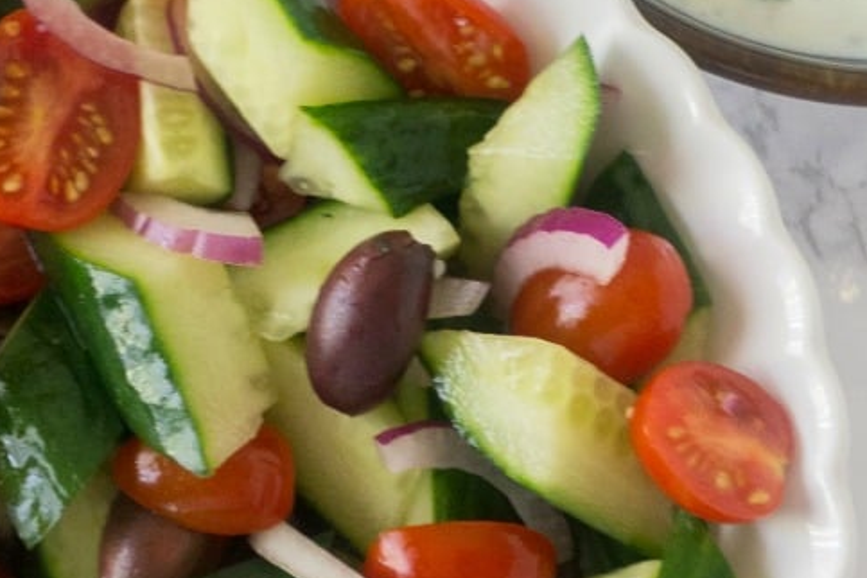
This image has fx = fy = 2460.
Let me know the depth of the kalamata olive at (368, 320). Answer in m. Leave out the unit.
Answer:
0.304
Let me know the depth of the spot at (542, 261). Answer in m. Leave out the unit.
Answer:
0.322
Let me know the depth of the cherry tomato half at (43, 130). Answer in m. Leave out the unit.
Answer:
0.320
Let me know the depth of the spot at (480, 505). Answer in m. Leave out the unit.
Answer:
0.322
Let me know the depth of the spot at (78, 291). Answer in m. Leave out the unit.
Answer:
0.315
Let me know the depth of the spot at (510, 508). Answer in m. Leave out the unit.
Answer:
0.328
